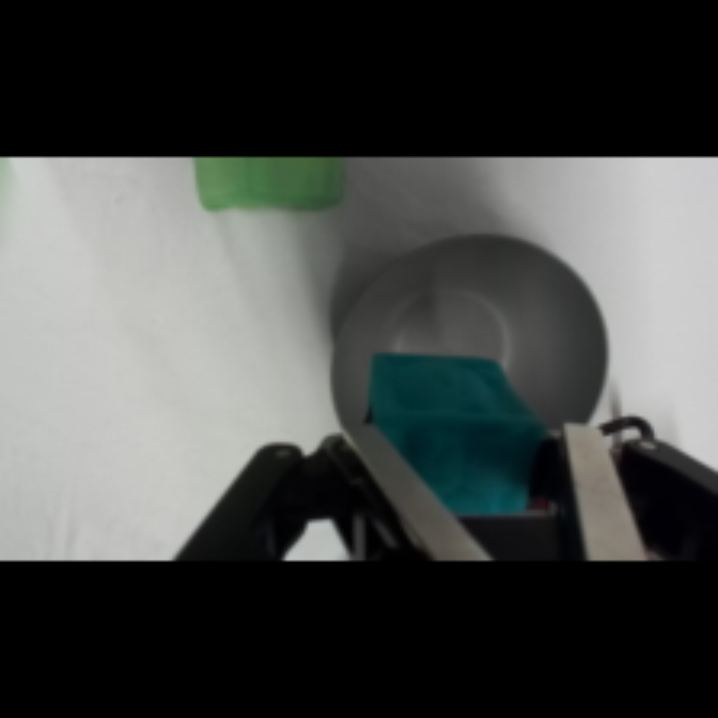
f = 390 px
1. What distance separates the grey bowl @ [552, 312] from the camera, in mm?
247 millimetres
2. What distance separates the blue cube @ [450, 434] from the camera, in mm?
119 millimetres
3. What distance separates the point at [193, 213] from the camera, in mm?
271 millimetres
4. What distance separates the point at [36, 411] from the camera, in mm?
314 millimetres
